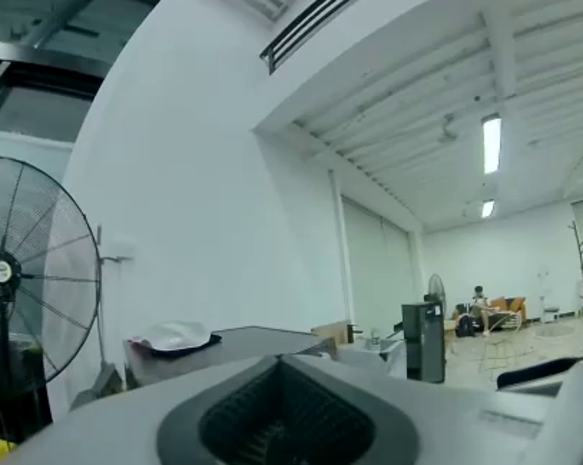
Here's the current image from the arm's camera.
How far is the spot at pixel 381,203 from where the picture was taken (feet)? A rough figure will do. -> Around 12 ft.
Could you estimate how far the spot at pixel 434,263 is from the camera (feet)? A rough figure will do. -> Around 16 ft.
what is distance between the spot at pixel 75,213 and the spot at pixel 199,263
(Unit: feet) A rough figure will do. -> Around 2 ft.
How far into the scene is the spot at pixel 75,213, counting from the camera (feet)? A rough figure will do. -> Around 2 ft.
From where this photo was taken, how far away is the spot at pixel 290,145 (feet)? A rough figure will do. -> Around 7 ft.
